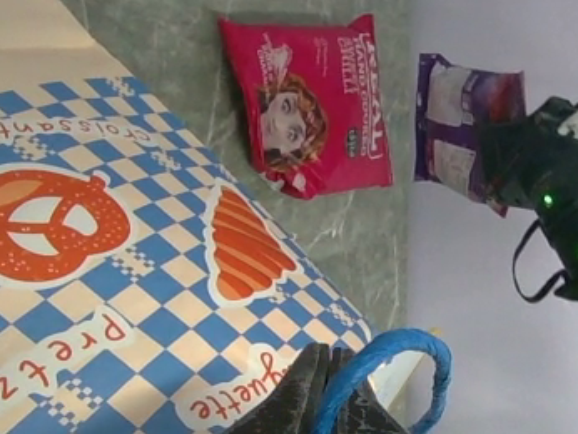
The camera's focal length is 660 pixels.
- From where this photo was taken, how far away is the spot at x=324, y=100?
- Looks like 667 millimeters.
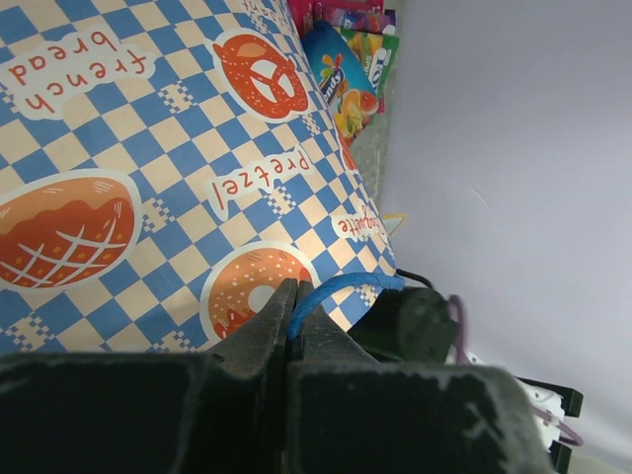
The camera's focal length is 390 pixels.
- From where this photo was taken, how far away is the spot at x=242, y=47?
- Looks like 179 millimeters.
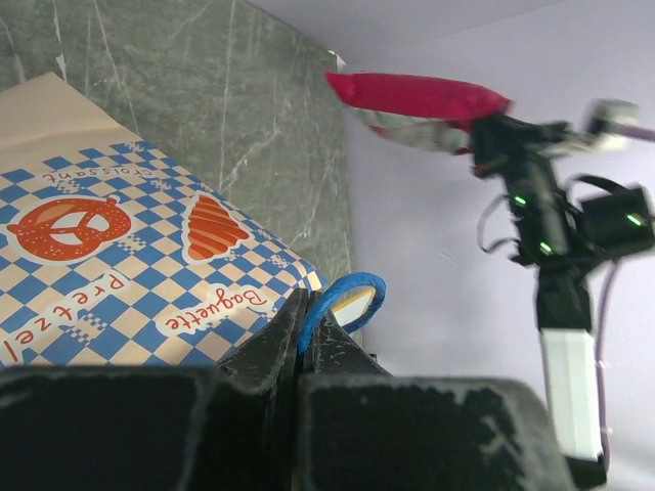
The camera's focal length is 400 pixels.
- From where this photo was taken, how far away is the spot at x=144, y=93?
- Looks like 483 millimeters.
